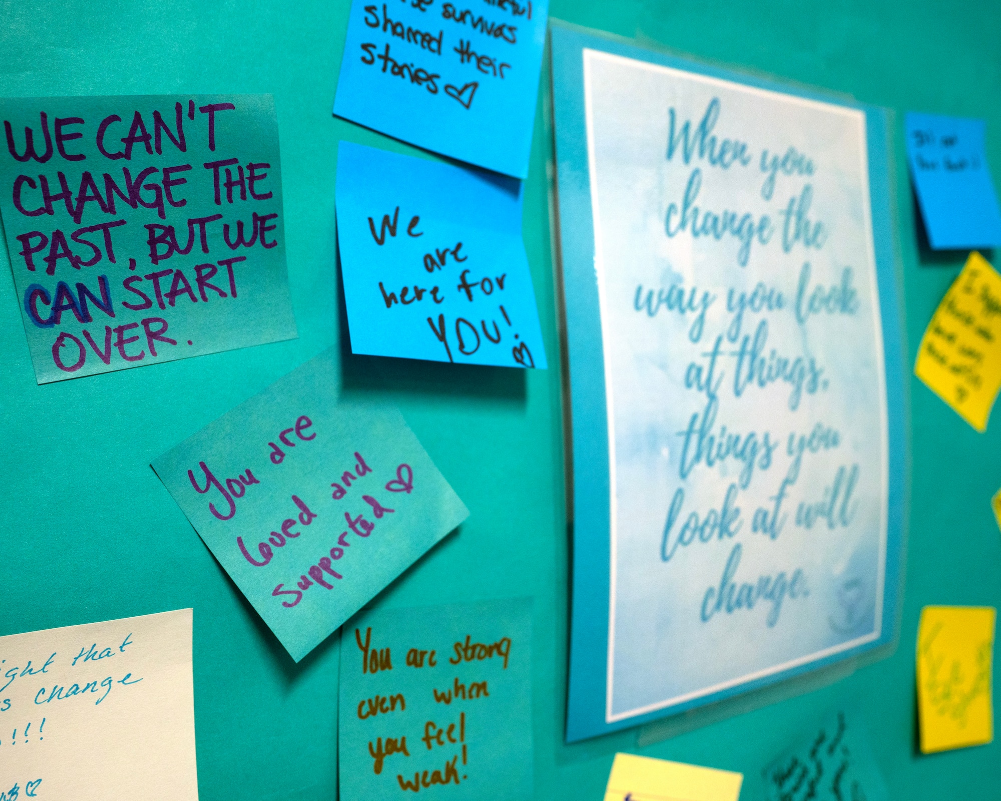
[request] For a 5 inches opening, is the blue sticky note located at (311,500) narrow enough?
[reply] yes
[request] Roughly how long would you say the yellow sticky note located at (955,677) is? Reply in plain English.
[reply] The longest measurement of the yellow sticky note located at (955,677) is around 2.8 inches.
[request] How long is it, the framed poster located at (721,379)? Reply in plain English.
[reply] Measured along its longest side, the framed poster located at (721,379) is about 10.0 inches.
